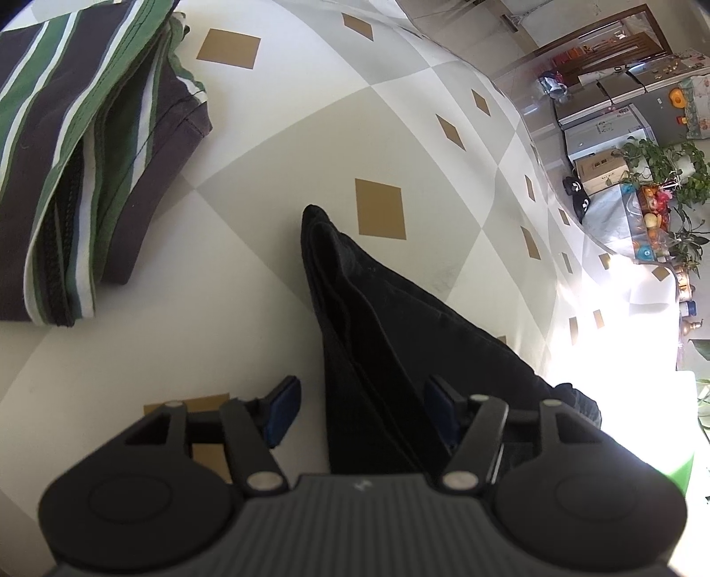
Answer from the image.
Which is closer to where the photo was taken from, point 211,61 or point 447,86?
Point 211,61 is closest.
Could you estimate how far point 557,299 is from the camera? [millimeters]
Maybe 408 mm.
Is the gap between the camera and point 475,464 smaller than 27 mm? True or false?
false
